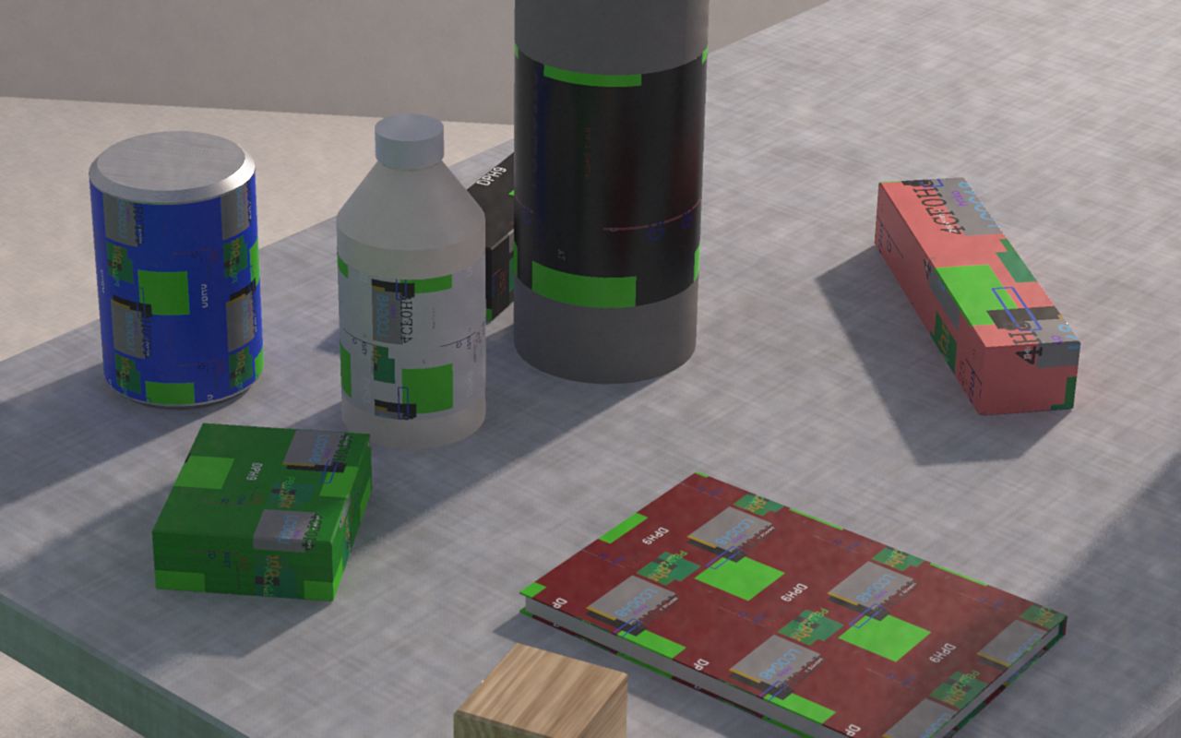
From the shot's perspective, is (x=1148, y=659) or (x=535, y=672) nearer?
(x=535, y=672)

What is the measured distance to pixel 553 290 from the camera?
1.275 meters

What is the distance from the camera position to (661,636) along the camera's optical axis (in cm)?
108.6

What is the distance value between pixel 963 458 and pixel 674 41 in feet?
0.743

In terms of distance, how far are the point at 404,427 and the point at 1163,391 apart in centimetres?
35.8

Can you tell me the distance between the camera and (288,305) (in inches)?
53.36

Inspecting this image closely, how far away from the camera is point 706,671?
1065 millimetres

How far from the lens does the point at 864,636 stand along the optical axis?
1.088 metres

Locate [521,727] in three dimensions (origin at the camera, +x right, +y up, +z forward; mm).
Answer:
(-24, -127, 978)

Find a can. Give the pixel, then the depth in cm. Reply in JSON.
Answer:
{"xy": [177, 268], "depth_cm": 122.3}

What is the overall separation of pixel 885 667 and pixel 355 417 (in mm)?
292

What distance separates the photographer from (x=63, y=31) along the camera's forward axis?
3562 mm

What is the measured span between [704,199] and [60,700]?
1.146m

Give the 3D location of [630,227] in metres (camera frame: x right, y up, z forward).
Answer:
(0.018, 0.064, 1.252)

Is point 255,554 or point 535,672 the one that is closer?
point 535,672

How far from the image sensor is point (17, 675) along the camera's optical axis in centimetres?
245.0

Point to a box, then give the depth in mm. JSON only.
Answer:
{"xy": [264, 512], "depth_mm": 1128}

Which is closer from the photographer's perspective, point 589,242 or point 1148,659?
point 1148,659

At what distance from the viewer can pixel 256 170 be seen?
11.224ft
